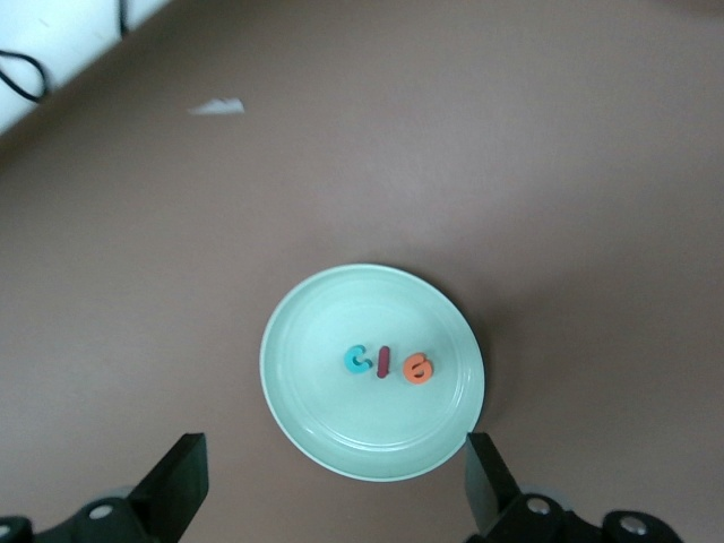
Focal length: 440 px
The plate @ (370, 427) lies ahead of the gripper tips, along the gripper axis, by 22.9 centimeters.
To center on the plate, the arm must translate right.
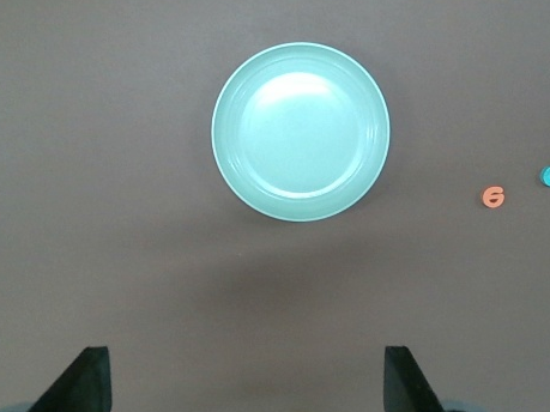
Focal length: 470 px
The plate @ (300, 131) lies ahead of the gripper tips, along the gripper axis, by 37.4 centimeters.
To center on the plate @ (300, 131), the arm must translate right.
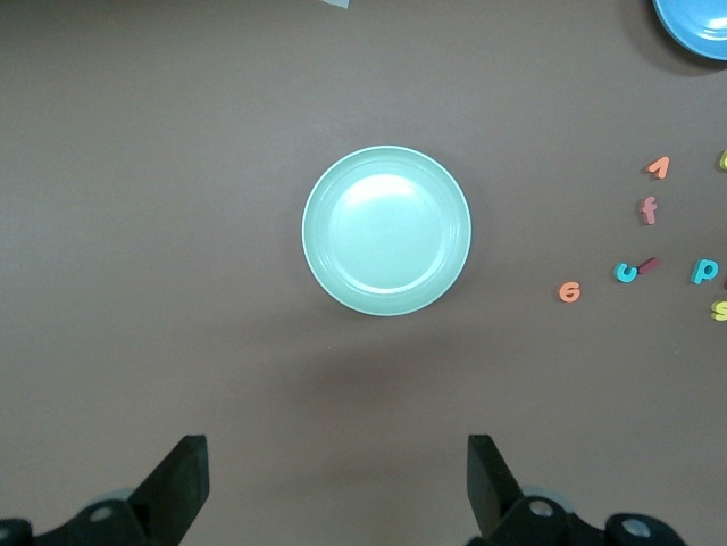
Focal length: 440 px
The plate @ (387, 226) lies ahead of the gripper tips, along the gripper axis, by 37.4 centimeters.
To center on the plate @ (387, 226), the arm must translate right.
